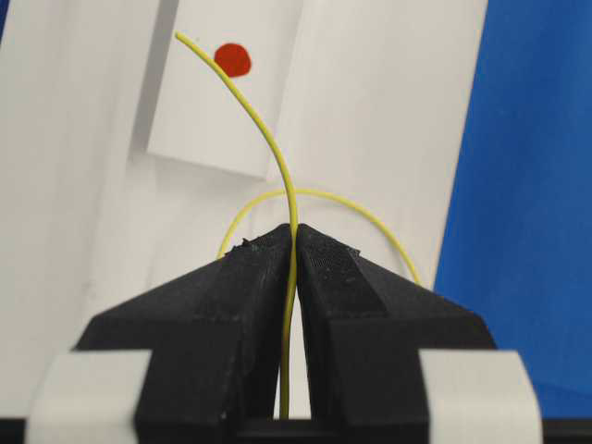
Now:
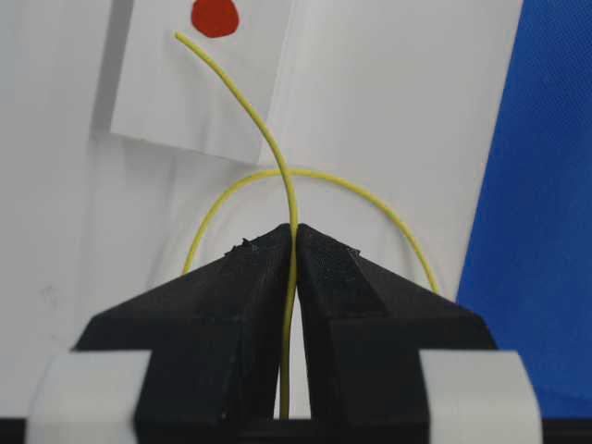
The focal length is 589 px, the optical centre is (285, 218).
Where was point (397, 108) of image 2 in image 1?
[382, 137]
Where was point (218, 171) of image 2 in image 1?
[235, 187]
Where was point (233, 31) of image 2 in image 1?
[247, 72]
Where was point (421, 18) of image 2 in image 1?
[400, 66]
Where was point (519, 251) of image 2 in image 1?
[488, 256]
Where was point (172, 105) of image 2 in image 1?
[200, 131]
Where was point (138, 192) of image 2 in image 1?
[168, 205]
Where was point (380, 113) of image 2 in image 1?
[368, 140]
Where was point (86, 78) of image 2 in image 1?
[129, 111]
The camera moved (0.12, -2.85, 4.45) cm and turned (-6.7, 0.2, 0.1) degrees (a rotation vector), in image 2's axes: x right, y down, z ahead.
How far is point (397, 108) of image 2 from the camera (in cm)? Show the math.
Match in image 1: (382, 137)
Lens distortion: small
Corrected for the turn = (382, 137) rotated by (6.7, -0.2, -0.1) degrees = (382, 65)
Shift in y = 65 - 108 = -43 px
Pixels from centre = 65 - 218 = -153 px
Depth = (focal length * move down - pixels from centre * move ahead) / shift = (589 * (-2.85) - (-153) * 4.45) / (-43) = (-1678.65 - (-680.85)) / (-43) = -997.8 / (-43) = 23.2 cm
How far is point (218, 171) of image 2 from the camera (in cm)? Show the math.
Match in image 1: (235, 187)
Lens distortion: small
Corrected for the turn = (235, 187) rotated by (6.7, -0.2, -0.1) degrees = (232, 117)
Shift in y = 117 - 171 = -54 px
Pixels from centre = 117 - 218 = -101 px
Depth = (focal length * move down - pixels from centre * move ahead) / shift = (589 * (-2.85) - (-101) * 4.45) / (-54) = (-1678.65 - (-449.45)) / (-54) = -1229.2 / (-54) = 22.8 cm
